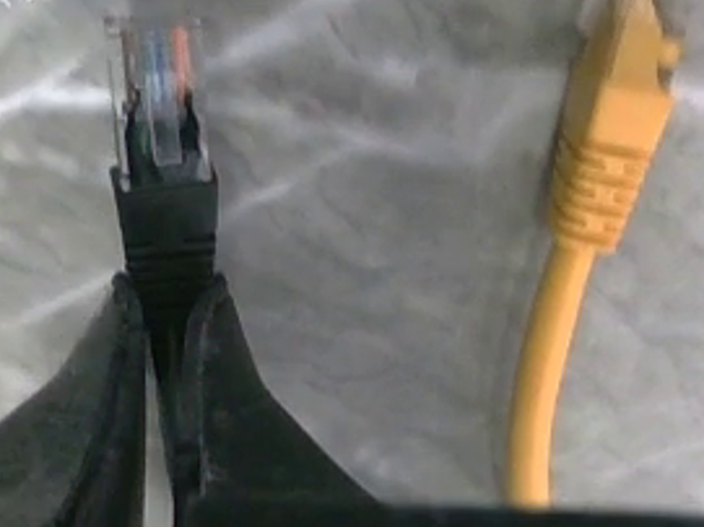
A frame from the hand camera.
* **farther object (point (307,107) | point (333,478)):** point (307,107)
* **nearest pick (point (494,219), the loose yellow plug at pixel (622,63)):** the loose yellow plug at pixel (622,63)
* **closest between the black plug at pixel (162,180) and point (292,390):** the black plug at pixel (162,180)
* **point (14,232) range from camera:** 5.6 inches
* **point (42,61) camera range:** 5.1 inches
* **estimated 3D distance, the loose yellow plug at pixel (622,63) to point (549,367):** 1.7 inches
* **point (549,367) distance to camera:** 5.7 inches
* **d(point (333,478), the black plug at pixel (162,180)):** 2.3 inches
